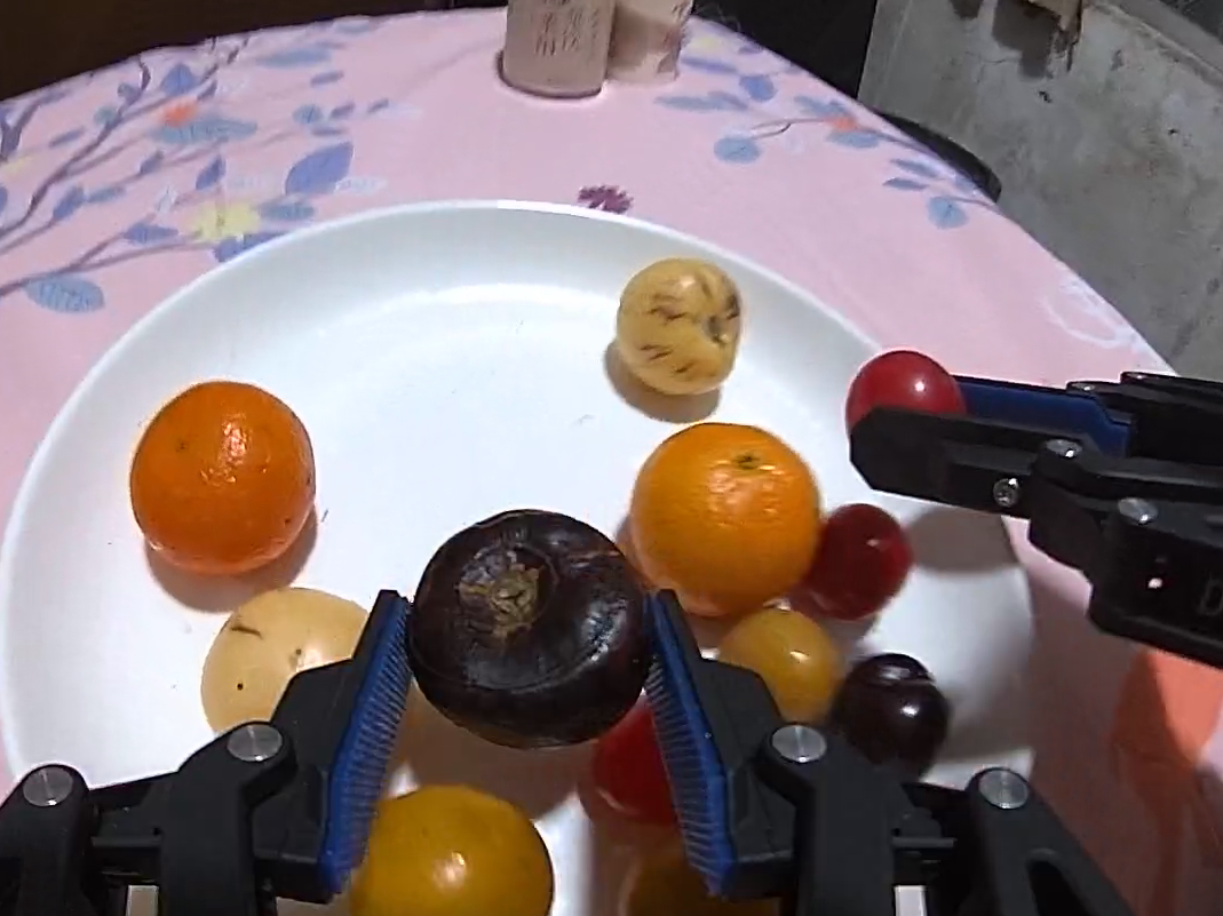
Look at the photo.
> With y growing downward, would a filter keeping objects whose y is smaller than the y of the large dark wrinkled fruit at [524, 626] keep the red cherry tomato at [899, 379]?
yes
> With pixel x growing to the right, is the x of the large dark wrinkled fruit at [524, 626] minus the x of the red cherry tomato at [899, 379] negative or positive?
negative
> If the photo were read like a map with north at the top, which of the red cherry tomato at [899, 379] or the large dark wrinkled fruit at [524, 626] would be further south?
the large dark wrinkled fruit
> If the gripper were directly over the large dark wrinkled fruit at [524, 626] but should be over the red cherry tomato at [899, 379], which way should it shift to correct the error, left or right?
right
